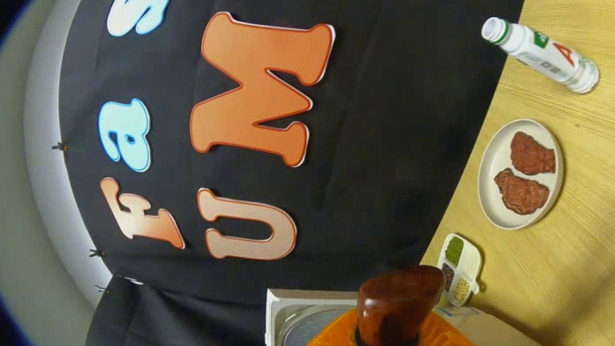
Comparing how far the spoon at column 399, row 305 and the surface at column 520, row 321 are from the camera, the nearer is the spoon at column 399, row 305.
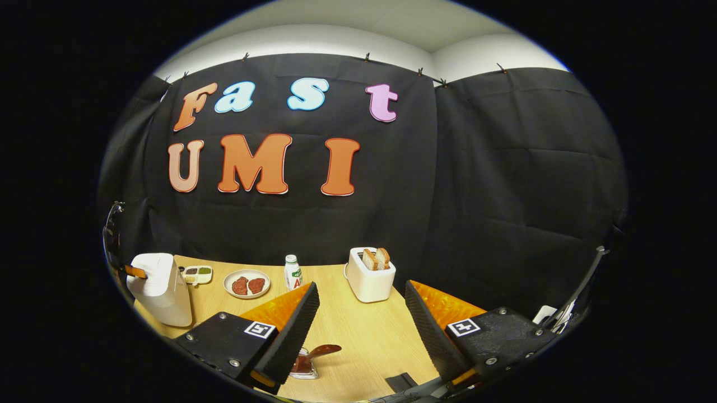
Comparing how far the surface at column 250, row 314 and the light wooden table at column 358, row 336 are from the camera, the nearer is the surface at column 250, row 314.
